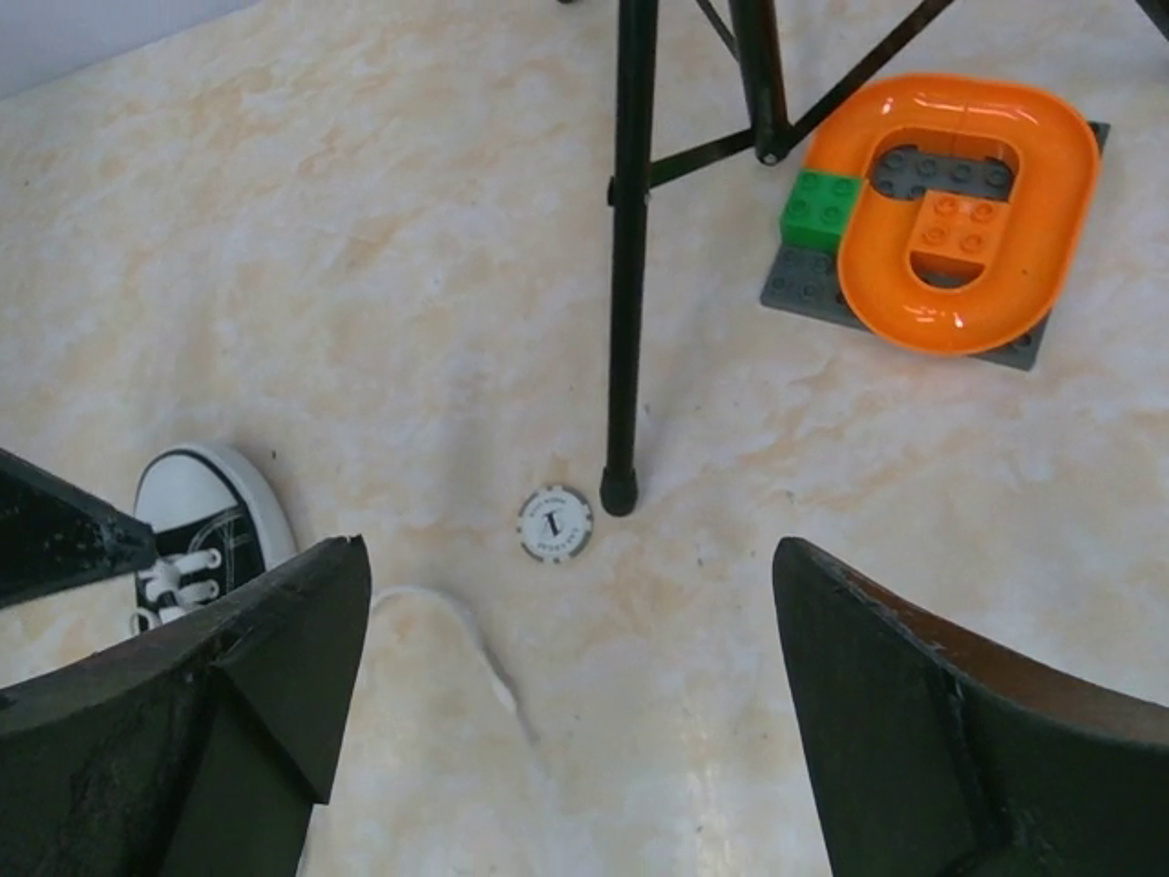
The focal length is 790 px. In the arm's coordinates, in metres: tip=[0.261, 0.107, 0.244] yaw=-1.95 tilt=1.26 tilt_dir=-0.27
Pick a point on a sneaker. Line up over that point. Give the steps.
Sneaker: pixel (205, 503)
Going straight down, the gripper lands at: (739, 670)
Gap right in the image ≈ -0.278 m
Gap up in the image ≈ 0.092 m
Image right, in the arm's axes = (cos(yaw), sin(yaw)) = (cos(-1.95), sin(-1.95)) = (-0.370, -0.929)
Image up, in the arm's axes = (-sin(yaw), cos(yaw)) = (0.929, -0.370)
Move = gap right × image right + gap up × image up = -0.278 × (-0.370, -0.929) + 0.092 × (0.929, -0.370) = (0.188, 0.224) m
Goal = tip + move = (0.261, 0.107) + (0.188, 0.224) = (0.449, 0.331) m
Distance to move = √(0.188² + 0.224²) = 0.292 m
Lined up before moving (within 0.02 m)? 0.292 ≥ 0.02, so no
